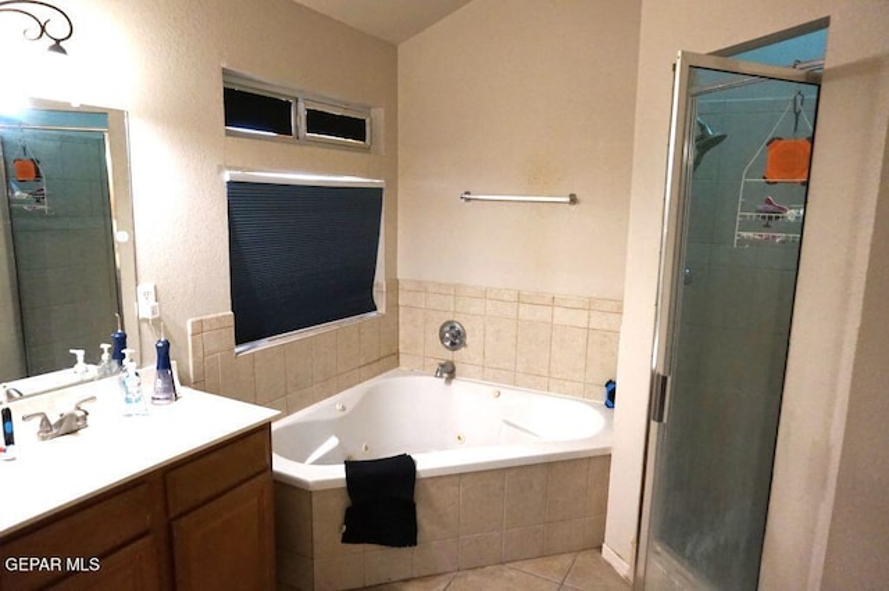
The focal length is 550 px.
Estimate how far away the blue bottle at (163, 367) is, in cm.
196.3
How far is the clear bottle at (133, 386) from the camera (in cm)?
188.6
